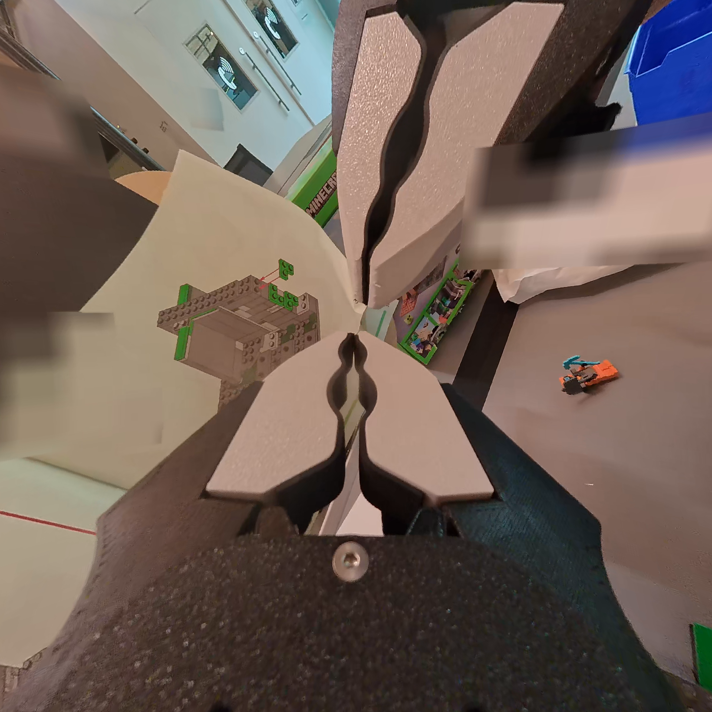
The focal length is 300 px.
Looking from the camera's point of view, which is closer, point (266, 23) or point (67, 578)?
point (67, 578)

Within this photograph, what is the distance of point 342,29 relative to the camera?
10.5cm

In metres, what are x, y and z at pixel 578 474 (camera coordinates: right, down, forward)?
(0.194, 0.103, 0.261)

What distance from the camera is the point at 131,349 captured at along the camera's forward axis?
6.81 inches

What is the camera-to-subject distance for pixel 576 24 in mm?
69

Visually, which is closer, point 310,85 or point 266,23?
point 266,23

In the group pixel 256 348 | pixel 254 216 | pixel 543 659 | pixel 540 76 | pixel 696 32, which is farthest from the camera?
pixel 696 32

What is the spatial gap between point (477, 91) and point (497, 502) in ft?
0.35

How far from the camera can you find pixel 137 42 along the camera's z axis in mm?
3258

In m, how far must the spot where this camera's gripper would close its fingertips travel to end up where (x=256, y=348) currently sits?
0.09

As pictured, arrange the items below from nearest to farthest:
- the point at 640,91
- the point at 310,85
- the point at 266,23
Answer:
the point at 640,91
the point at 266,23
the point at 310,85

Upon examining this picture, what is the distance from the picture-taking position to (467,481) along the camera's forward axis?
66 millimetres

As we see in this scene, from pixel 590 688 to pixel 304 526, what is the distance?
0.379ft

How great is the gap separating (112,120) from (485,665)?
229.80 inches

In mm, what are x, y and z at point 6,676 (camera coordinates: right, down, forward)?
(-142, 130, 121)

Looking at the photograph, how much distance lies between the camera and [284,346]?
0.21 meters

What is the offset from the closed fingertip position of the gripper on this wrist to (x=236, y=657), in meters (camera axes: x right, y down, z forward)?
(-0.014, 0.049, -0.105)

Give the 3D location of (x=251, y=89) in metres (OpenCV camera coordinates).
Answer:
(-1.414, -3.608, 4.045)

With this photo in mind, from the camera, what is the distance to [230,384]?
18.8 centimetres

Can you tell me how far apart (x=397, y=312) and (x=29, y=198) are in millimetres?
324

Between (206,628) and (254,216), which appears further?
(254,216)

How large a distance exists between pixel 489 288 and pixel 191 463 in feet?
1.46

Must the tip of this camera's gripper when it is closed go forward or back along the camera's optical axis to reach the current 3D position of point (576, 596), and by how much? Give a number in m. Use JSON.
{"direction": "back", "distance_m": 0.095}

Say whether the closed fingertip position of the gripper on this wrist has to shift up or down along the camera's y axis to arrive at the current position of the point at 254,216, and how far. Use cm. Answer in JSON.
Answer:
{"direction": "up", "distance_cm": 9.6}

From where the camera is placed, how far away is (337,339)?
0.383 ft

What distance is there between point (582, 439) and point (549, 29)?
299 millimetres

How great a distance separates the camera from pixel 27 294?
0.16 m
